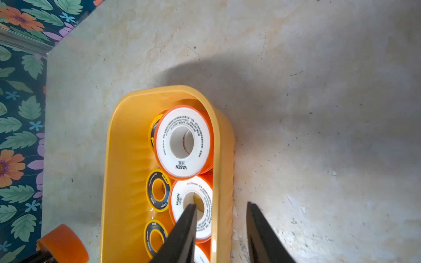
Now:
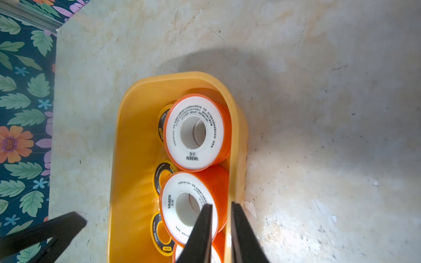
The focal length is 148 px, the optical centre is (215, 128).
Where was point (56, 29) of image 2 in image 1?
[47, 53]
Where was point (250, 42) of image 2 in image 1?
[221, 56]
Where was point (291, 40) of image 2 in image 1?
[255, 52]
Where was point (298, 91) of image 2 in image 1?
[264, 96]
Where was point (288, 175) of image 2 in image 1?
[262, 174]
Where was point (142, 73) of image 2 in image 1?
[129, 89]
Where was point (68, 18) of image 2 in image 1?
[58, 41]
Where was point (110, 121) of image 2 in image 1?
[100, 137]
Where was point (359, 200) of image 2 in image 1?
[322, 190]
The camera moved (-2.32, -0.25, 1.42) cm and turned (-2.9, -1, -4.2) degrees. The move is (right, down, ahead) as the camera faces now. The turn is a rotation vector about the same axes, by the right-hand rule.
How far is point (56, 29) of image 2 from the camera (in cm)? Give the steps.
Match in image 1: (47, 53)
Lens distortion: small, but non-square pixels can throw off triangulation
Estimated depth ≈ 50.3 cm
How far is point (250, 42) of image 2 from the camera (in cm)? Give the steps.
Match in image 1: (221, 56)
Lens distortion: small, but non-square pixels can throw off triangulation
Estimated depth ≈ 17.5 cm
